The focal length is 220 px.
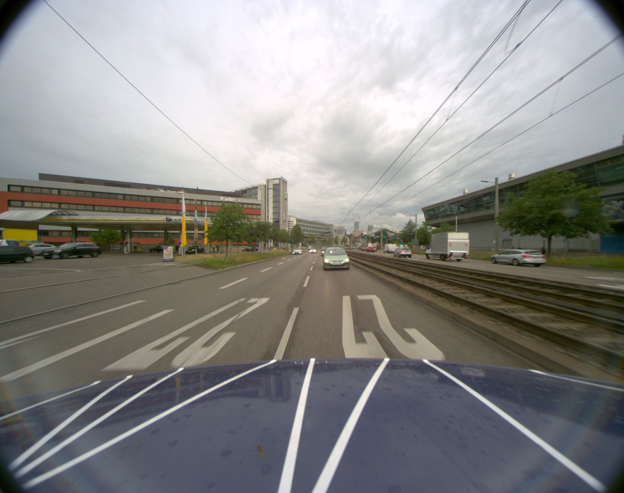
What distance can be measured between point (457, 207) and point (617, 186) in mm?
32616

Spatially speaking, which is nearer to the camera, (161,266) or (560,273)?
(560,273)

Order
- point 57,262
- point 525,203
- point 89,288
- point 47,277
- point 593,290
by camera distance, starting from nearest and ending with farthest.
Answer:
point 593,290 → point 89,288 → point 47,277 → point 57,262 → point 525,203

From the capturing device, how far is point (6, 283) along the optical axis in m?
9.48

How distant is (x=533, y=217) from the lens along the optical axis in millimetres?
23128

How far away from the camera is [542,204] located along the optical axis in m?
23.5

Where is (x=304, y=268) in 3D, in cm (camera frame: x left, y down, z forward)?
(63, 153, 1684)

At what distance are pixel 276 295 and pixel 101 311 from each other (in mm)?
5068

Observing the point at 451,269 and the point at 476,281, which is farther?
the point at 451,269

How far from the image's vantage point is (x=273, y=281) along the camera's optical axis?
1118cm

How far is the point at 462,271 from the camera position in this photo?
545 inches

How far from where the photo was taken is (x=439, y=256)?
88.2 feet

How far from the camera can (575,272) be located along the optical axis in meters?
14.9

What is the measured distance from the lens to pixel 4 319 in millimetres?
5557

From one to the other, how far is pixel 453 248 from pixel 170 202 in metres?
83.3

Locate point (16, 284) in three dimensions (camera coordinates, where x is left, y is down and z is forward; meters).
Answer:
(12.47, 1.49, 9.19)

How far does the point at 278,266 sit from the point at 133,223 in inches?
1261

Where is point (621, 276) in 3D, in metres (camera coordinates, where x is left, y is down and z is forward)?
(-18.32, 1.63, 13.01)

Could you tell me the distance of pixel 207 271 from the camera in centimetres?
1577

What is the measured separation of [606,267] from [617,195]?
1119 inches

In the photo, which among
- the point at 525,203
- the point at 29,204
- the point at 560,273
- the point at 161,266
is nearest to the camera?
the point at 560,273

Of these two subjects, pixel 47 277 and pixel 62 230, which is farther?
pixel 62 230

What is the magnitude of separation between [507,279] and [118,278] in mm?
19505
